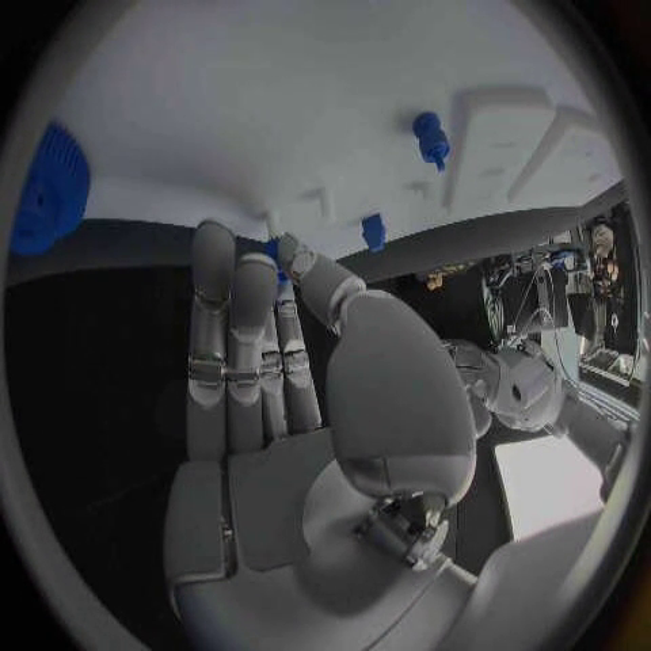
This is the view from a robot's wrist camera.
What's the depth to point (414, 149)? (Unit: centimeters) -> It's roughly 7.3 centimeters from the lens.
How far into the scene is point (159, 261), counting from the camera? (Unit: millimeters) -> That's 131 millimeters.
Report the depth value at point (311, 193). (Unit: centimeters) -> It's roughly 10.5 centimeters from the lens.
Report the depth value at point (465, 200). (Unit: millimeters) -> Depth: 114 millimeters.
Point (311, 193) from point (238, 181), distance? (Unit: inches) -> Close to 1.8 inches.
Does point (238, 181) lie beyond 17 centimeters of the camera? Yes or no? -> no
